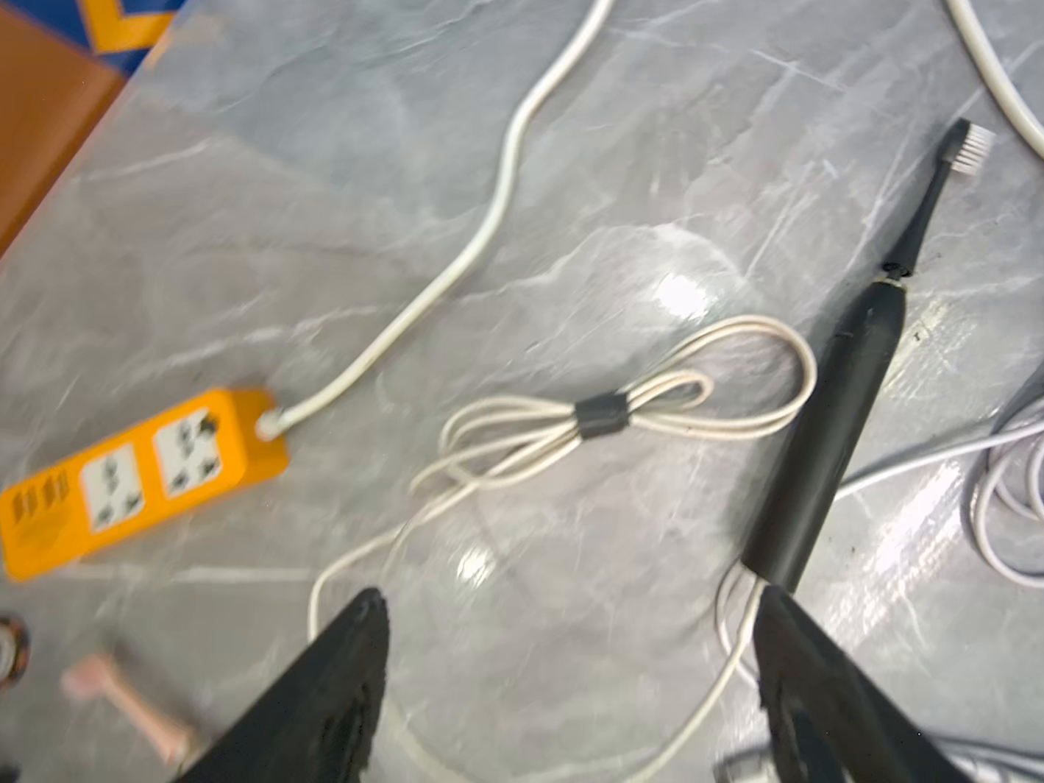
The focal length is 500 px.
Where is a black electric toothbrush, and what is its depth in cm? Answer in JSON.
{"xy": [856, 358], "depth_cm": 22.1}
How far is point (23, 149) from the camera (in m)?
0.333
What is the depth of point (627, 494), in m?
0.251
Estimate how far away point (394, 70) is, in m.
0.294
